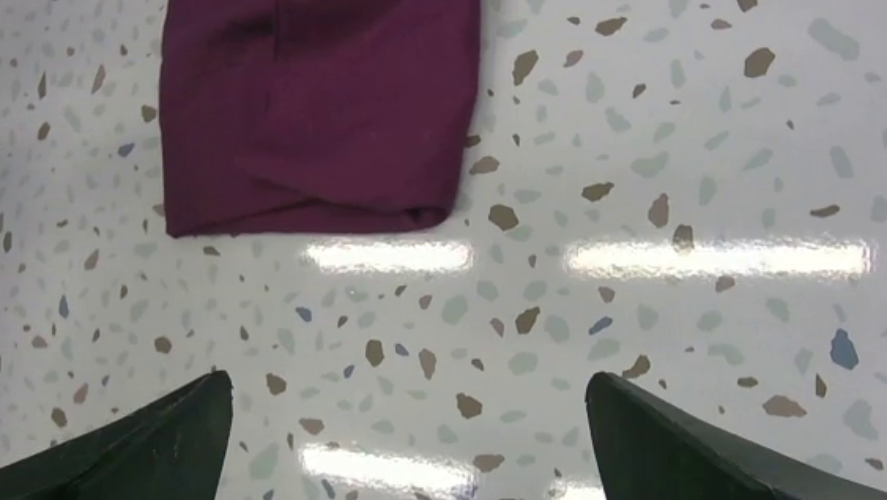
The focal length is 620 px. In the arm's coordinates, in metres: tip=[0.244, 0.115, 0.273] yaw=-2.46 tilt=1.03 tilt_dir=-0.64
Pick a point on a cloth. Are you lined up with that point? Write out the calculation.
Cloth: at (319, 76)
Spot straight below the gripper: (572, 381)
Offset right in the picture ≈ -0.163 m
Offset up in the picture ≈ 0.215 m
Picture right, in the arm's axes = (cos(yaw), sin(yaw)) = (cos(-2.46), sin(-2.46)) = (-0.777, -0.630)
Picture up, in the arm's axes = (-sin(yaw), cos(yaw)) = (0.630, -0.777)
Move = offset right * picture right + offset up * picture up = -0.163 * (-0.777, -0.630) + 0.215 * (0.630, -0.777) = (0.262, -0.064) m
New position = tip + move = (0.244, 0.115) + (0.262, -0.064) = (0.506, 0.051) m
Distance to move = sqrt(0.262^2 + (-0.064)^2) = 0.270 m
Lined up (within 0.02 m)? 0.270 >= 0.02, so no
